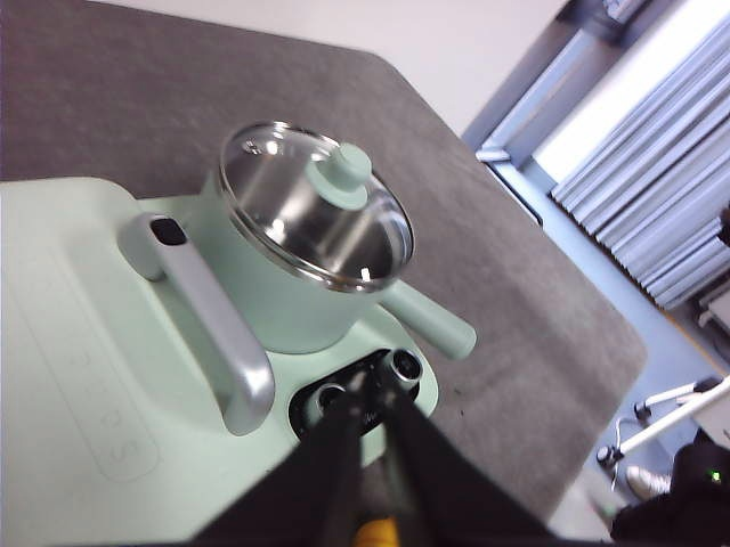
Is the lid still farther away than 20 in along the line the tool tip is pointing? Yes or no?

No

how far ahead of the gripper tips is the pot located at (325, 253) along its axis

About 8.3 in

For the next grasp on the pot, shift left or shift right?

Left

Is the lid located on the left relative to the gripper in this image? Yes or no?

Yes

